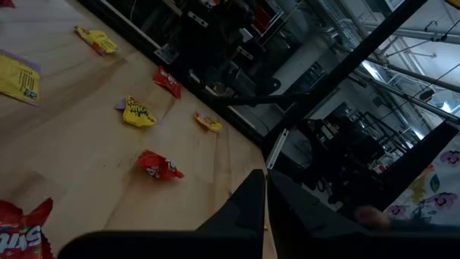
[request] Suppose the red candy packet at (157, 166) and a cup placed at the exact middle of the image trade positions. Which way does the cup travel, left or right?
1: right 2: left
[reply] 2: left
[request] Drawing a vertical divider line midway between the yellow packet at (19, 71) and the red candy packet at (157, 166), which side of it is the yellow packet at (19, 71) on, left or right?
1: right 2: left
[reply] 2: left
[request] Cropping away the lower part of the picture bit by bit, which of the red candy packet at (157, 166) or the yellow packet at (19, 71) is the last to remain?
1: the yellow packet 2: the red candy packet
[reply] 1: the yellow packet
